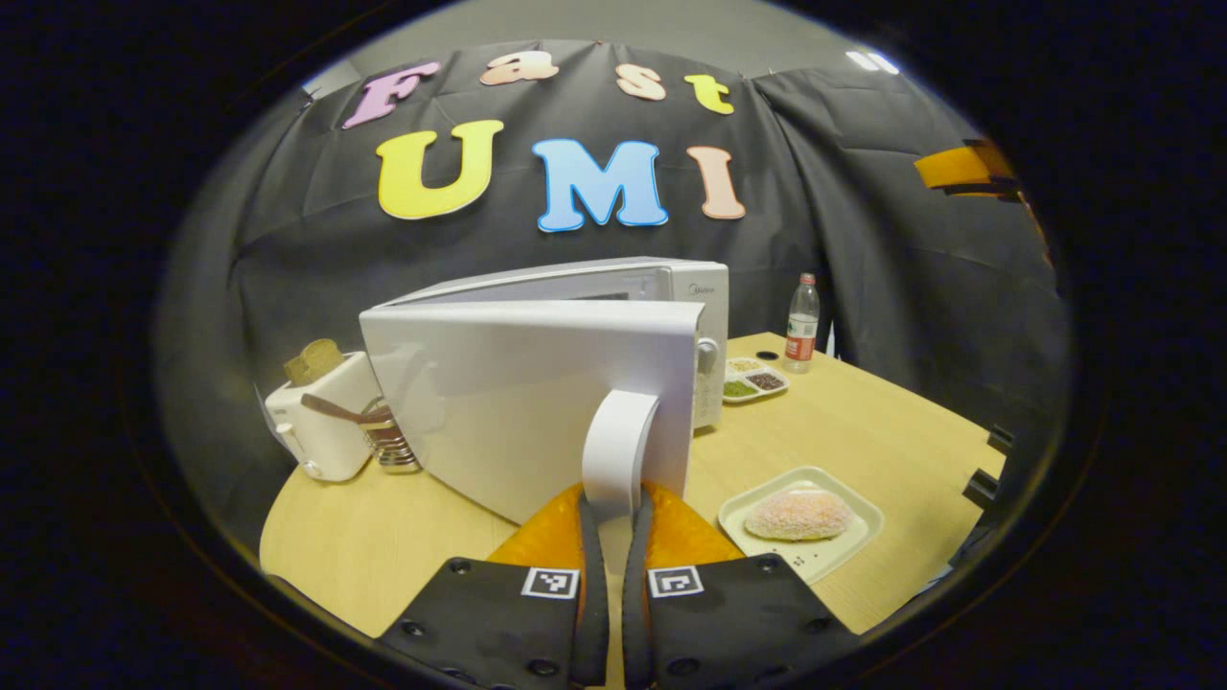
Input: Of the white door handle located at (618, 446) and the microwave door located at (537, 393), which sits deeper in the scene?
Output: the microwave door
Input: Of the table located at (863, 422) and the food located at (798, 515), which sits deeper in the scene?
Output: the table
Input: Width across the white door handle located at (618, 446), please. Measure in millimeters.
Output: 23 millimeters
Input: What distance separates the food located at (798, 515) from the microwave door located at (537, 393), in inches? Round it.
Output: 12 inches
